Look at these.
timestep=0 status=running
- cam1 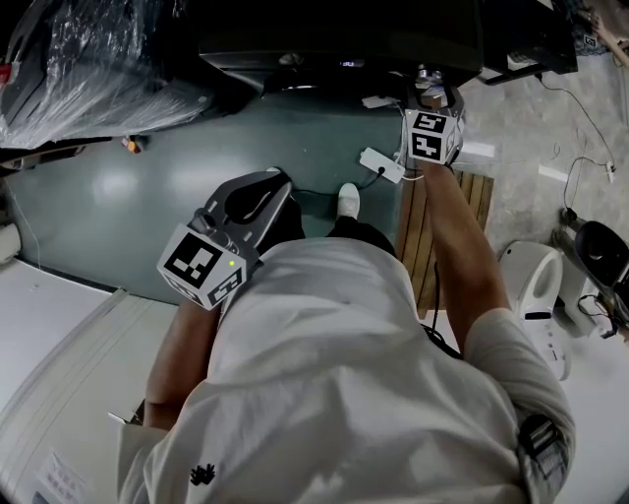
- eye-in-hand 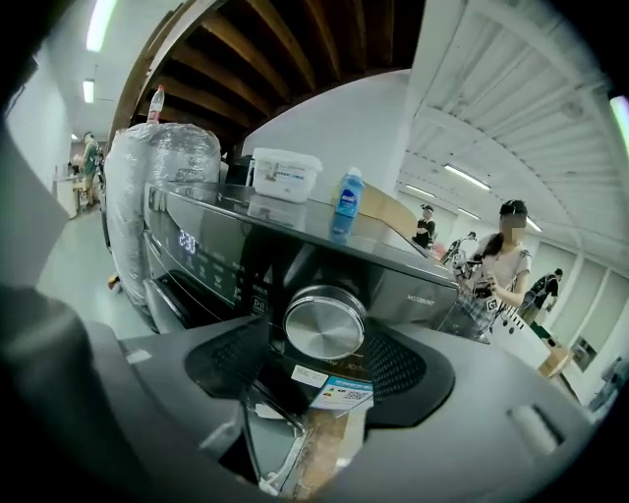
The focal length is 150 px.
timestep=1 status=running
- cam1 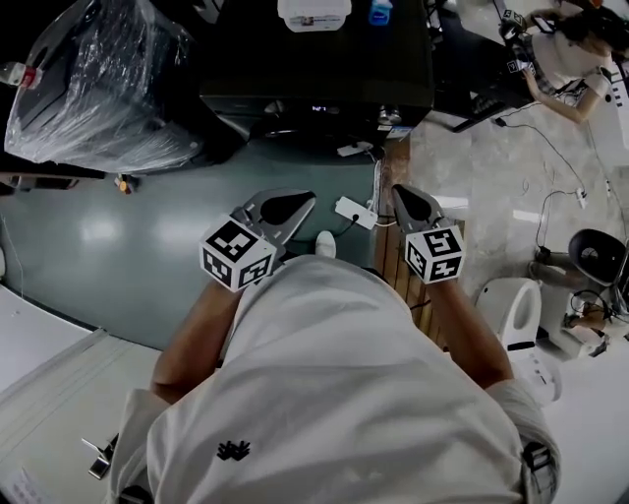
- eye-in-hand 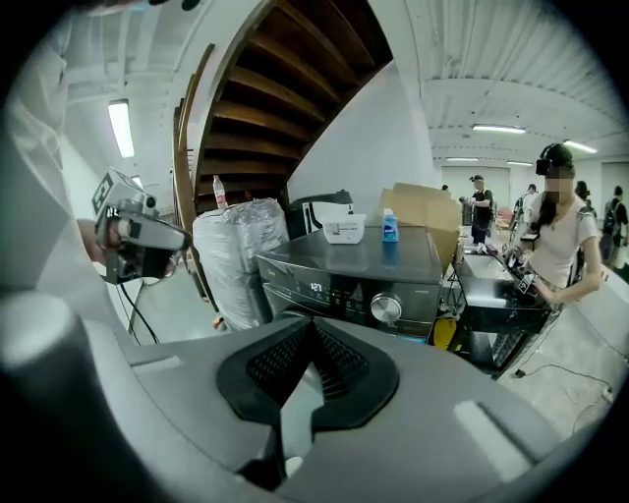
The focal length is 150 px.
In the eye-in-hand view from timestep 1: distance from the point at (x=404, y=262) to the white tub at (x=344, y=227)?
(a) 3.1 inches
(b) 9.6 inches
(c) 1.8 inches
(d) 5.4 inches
b
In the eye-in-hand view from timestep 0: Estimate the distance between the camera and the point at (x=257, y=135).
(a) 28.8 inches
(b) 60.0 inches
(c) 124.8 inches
b
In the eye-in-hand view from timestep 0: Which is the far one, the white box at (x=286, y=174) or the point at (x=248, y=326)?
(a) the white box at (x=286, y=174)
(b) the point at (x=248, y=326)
a
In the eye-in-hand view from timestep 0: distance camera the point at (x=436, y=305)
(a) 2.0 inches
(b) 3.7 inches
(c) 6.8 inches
b
